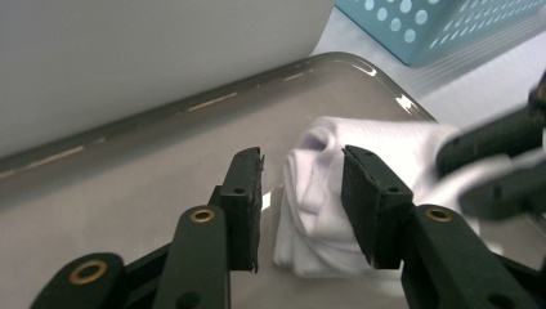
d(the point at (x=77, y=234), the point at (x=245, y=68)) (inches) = 4.7
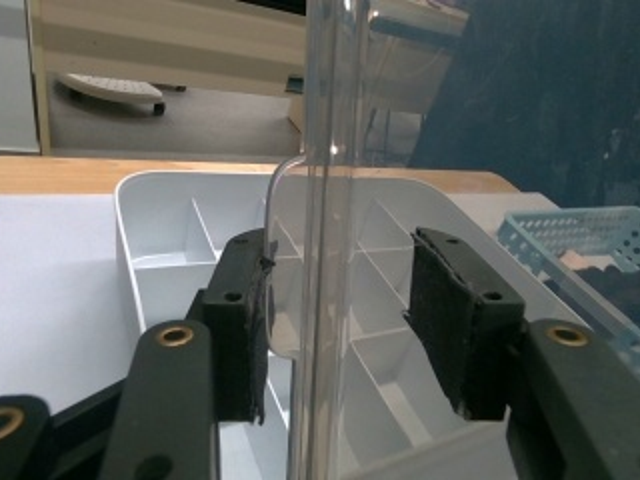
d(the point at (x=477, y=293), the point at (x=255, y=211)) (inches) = 12.2
